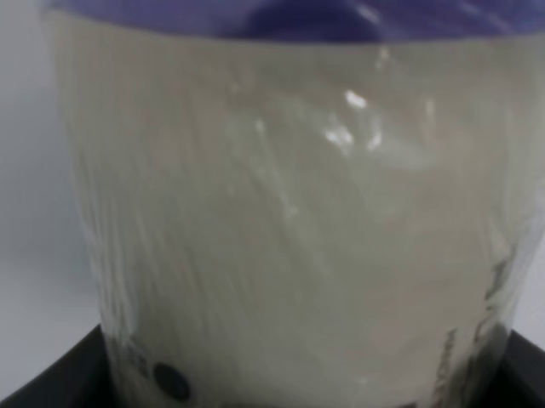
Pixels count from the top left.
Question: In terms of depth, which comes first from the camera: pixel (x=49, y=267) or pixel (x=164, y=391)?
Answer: Pixel (x=164, y=391)

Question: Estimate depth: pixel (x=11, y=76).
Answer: 170mm

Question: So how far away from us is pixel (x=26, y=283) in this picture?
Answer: 190mm

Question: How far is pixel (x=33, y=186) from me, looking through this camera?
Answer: 180mm

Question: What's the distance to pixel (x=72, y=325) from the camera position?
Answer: 196mm

